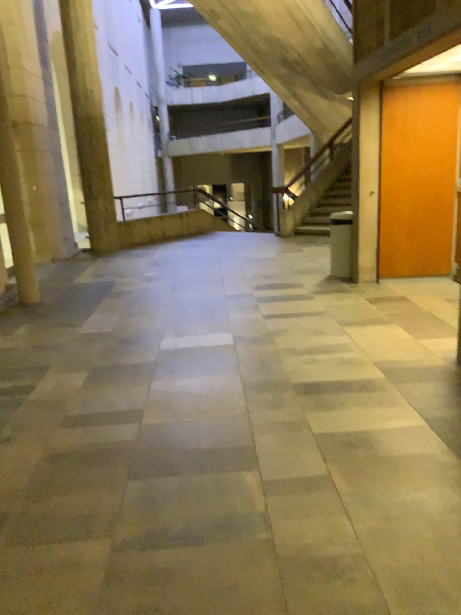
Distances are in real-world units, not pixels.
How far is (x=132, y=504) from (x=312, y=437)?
95 centimetres

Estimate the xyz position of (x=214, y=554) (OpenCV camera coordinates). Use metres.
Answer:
(-0.06, 0.91, 1.83)

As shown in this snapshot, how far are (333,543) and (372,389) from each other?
1379mm

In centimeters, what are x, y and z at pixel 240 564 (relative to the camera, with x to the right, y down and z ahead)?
(4, 91, 177)

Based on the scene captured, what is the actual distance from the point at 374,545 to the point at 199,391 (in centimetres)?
156

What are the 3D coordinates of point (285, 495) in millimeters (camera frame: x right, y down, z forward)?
(234, 809, 2129)

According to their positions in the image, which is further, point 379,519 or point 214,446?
point 214,446

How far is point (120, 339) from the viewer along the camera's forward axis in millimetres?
4297

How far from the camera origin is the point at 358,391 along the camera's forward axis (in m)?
3.06

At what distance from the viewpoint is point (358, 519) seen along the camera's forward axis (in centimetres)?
196

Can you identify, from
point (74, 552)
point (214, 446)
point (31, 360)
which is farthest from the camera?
point (31, 360)

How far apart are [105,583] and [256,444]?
1.02 metres

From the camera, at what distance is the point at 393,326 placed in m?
4.24

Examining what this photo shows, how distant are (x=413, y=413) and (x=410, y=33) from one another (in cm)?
281

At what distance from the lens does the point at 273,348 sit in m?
3.85

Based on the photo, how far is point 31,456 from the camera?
2.55 m

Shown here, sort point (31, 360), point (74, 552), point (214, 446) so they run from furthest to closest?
point (31, 360) → point (214, 446) → point (74, 552)

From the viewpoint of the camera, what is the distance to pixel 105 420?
2869 millimetres

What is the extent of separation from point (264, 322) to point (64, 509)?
8.73 ft

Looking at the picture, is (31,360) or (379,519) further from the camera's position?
(31,360)

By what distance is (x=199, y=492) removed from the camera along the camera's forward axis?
218 cm

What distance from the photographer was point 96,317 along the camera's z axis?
4.98m

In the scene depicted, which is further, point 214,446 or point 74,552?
point 214,446
